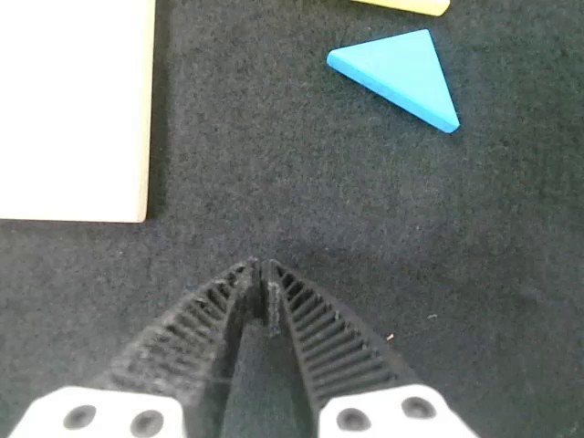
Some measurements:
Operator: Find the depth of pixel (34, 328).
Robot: About 13.5 cm.
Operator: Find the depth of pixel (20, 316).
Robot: About 13.5 cm.
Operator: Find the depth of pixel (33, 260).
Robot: About 13.6 cm.
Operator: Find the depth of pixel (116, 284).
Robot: About 13.7 cm.
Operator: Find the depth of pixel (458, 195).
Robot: About 14.1 cm.
